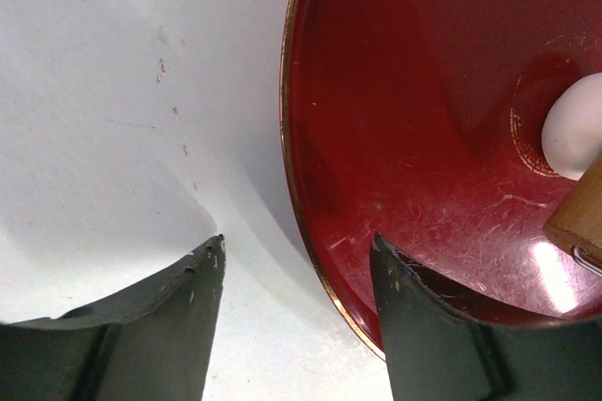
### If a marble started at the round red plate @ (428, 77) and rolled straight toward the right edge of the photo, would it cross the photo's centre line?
No

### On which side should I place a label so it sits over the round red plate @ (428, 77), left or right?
Right

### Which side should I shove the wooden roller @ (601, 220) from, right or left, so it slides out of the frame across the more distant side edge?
Right

